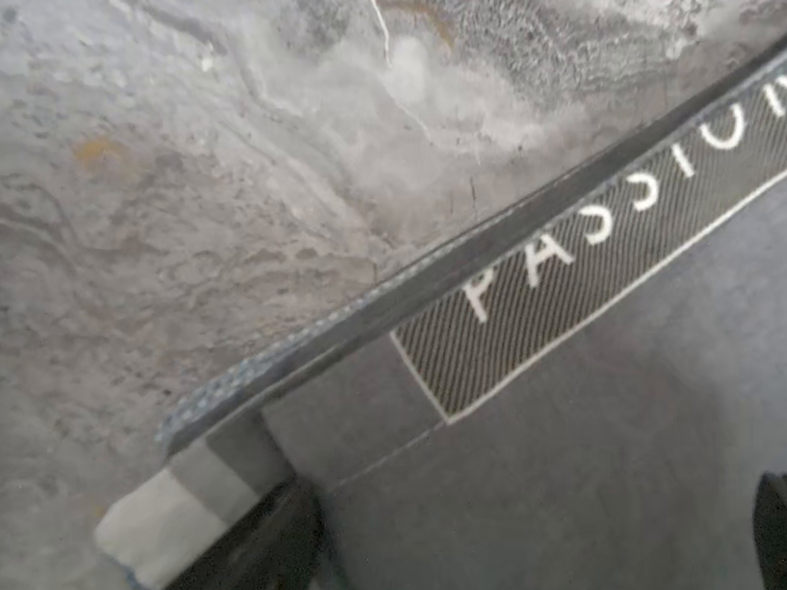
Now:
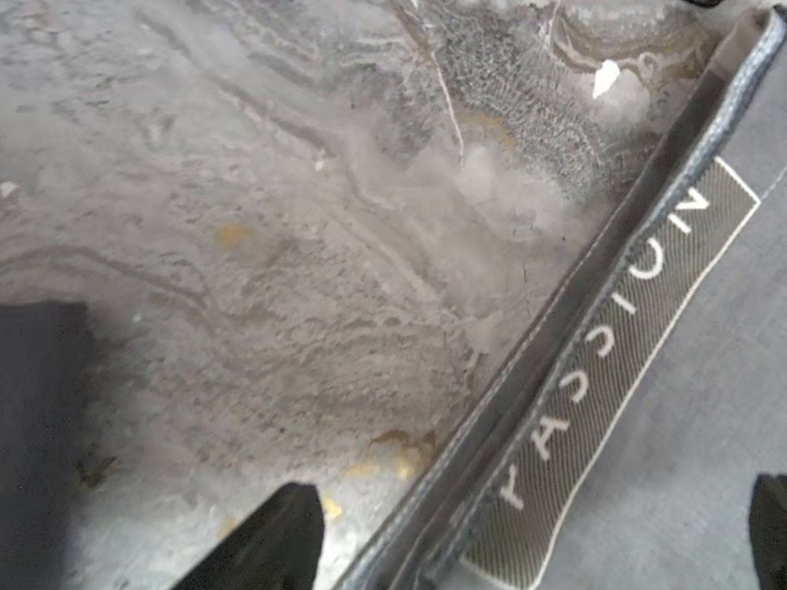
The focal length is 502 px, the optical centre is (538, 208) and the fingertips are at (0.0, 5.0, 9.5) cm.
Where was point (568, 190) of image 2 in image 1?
[522, 89]
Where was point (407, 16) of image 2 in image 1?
out of view
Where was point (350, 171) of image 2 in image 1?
[246, 71]
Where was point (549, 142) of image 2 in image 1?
[496, 32]
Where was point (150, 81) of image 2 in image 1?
out of view
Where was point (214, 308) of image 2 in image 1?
[74, 242]
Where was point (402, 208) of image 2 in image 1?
[314, 114]
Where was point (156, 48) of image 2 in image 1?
out of view
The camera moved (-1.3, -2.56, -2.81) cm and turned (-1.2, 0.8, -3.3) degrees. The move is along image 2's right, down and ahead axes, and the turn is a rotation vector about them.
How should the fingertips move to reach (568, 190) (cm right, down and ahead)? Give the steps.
Match in image 1: (522, 89)
Lens distortion: small
Corrected for the turn = (522, 89) rotated by (1.2, -0.8, 3.3) degrees = (522, 77)
Shift in y = 77 - 190 = -113 px
Pixels from centre = 77 - 208 = -131 px
Depth = (focal length * move down - pixels from centre * move ahead) / shift = (502 * (-2.56) - (-131) * (-2.81)) / (-113) = (-1285.12 - 368.11) / (-113) = -1653.23 / (-113) = 14.6 cm
Right of the camera = (x - centre x) * depth / focal length = (568 - 538) * 14.6 / 502 = 0.9 cm
Down from the camera = (y - centre y) * depth / focal length = (190 - 208) * 14.6 / 502 = -0.5 cm
From the fingertips = (right, down, depth) - fingertips = (0.9, -0.5, 14.6) - (0.0, 5.0, 9.5) = (0.9, -5.5, 5.1) cm
Between the fingers? no
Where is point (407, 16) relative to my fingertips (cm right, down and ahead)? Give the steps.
Match in image 1: out of view, so can't triangulate
Estimated depth: about 14.5 cm
Right of the camera: about -3.8 cm
Down from the camera: about -5.2 cm
From the fingertips = (right, down, depth) - fingertips = (-3.8, -5.2, 14.5) - (0.0, 5.0, 9.5) = (-3.8, -10.2, 5.0) cm
Between the fingers? no
